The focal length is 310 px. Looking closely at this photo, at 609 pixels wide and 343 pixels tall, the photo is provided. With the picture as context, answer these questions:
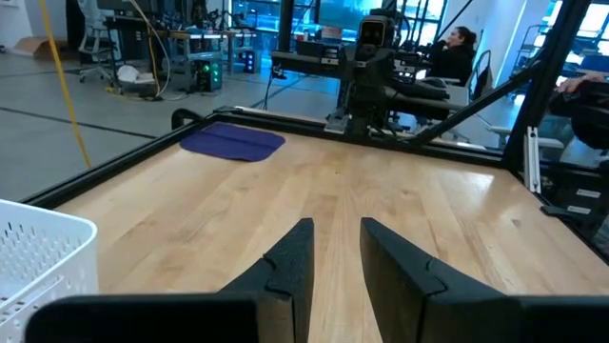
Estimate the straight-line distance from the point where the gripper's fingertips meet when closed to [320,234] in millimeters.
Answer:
298

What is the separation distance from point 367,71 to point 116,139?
295.8 centimetres

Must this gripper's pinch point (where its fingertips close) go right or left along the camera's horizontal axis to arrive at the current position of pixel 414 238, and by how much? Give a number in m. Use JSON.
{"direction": "right", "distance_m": 0.135}

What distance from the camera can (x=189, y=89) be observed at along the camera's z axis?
188.59 inches

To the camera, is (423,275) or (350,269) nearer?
(423,275)

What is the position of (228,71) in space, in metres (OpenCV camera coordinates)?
(-1.375, -1.802, 5.403)

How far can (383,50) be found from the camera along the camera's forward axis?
548mm

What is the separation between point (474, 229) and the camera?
0.457 meters

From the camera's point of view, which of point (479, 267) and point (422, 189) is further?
point (422, 189)

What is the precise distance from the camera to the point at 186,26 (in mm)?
4577

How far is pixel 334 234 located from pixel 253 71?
533.7cm

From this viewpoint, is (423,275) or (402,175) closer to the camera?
(423,275)

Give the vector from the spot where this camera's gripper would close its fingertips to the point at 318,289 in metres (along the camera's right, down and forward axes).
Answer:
(0.001, 0.099, 0.207)

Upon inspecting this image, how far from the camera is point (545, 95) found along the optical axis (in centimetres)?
62.7

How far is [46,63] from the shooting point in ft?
17.176

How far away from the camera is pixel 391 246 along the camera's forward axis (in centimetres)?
8.1

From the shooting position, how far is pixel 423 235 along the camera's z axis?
426 millimetres

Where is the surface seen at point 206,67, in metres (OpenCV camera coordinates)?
(-1.524, -1.634, 4.674)

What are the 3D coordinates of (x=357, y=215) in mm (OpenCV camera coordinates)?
(74, 60, 454)

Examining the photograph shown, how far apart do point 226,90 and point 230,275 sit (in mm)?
5096

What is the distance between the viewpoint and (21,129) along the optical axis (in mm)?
2797

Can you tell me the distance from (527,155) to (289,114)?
0.580 metres

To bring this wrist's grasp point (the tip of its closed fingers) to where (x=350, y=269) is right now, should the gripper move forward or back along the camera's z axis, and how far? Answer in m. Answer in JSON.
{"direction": "forward", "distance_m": 0.240}

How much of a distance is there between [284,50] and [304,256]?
1.351 meters

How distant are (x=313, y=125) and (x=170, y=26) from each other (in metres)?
4.556

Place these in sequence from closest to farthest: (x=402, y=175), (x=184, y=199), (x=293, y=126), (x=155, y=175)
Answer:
(x=184, y=199) < (x=155, y=175) < (x=402, y=175) < (x=293, y=126)

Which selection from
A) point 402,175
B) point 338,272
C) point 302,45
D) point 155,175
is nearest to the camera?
point 338,272
